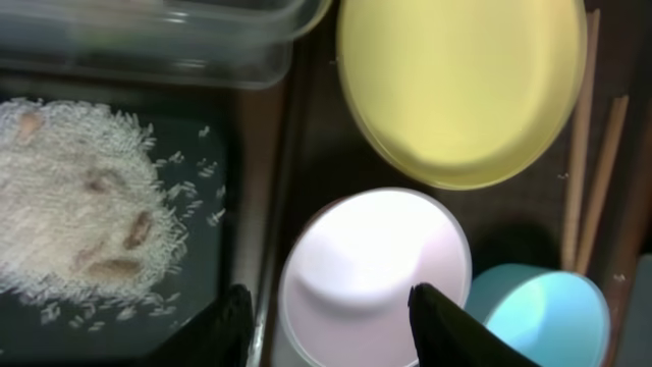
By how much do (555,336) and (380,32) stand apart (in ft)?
0.929

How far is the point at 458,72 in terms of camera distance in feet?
0.773

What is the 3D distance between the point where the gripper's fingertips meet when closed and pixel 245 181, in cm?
13.3

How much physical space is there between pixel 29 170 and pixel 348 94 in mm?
185

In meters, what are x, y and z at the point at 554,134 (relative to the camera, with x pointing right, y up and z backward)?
(0.166, 0.037, -0.242)

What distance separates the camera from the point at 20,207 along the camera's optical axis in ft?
0.591

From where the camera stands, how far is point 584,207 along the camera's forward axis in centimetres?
28.6

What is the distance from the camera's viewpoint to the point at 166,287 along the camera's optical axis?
0.688 feet

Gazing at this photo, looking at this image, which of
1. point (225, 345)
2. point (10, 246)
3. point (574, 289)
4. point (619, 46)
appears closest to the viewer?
point (225, 345)

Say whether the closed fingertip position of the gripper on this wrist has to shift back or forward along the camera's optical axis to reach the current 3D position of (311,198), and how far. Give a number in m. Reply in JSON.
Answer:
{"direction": "forward", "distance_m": 0.129}

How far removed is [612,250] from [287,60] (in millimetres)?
336

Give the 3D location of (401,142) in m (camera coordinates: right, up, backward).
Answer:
(0.051, 0.029, -0.230)

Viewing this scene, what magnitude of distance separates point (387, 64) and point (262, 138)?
0.316 feet

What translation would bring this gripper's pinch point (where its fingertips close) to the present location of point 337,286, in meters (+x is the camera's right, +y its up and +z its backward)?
(0.007, -0.038, -0.137)

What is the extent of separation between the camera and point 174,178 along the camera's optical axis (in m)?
0.202

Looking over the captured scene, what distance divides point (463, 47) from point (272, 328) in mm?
240

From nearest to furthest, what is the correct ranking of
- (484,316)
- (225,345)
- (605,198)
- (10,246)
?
1. (225,345)
2. (10,246)
3. (484,316)
4. (605,198)

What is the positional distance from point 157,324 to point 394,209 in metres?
0.169

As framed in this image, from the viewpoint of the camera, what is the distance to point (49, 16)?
16.9 centimetres

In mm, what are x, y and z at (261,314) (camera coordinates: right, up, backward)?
(-47, -90, -228)

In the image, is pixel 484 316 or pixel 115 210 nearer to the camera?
pixel 115 210

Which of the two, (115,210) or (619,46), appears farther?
(619,46)

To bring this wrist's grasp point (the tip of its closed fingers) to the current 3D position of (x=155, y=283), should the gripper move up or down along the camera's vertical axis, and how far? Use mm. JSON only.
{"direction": "down", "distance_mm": 29}

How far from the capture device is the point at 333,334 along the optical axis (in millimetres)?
224

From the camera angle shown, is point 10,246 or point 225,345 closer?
point 225,345

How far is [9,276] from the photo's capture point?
186mm

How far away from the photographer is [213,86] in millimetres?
198
